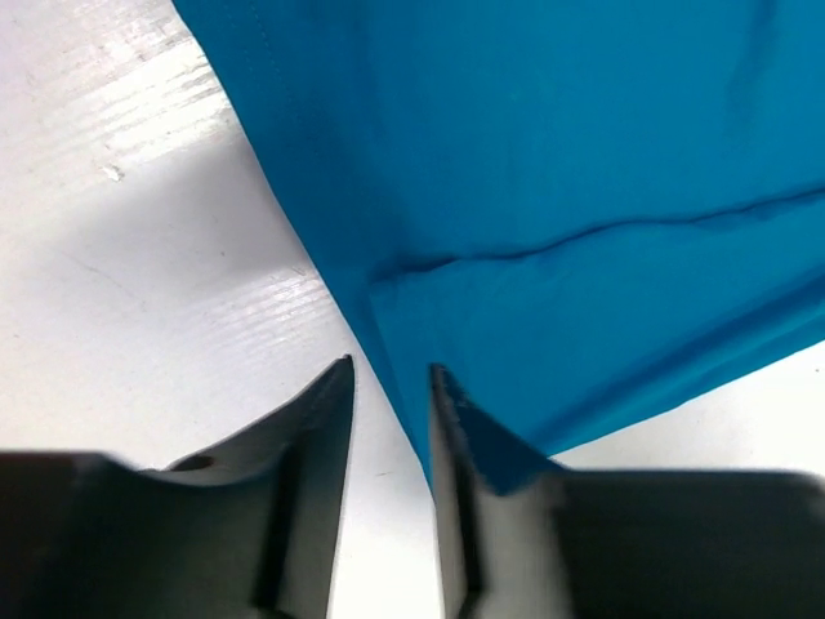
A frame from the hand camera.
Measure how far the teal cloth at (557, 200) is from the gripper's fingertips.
Around 0.102 m to the teal cloth at (557, 200).
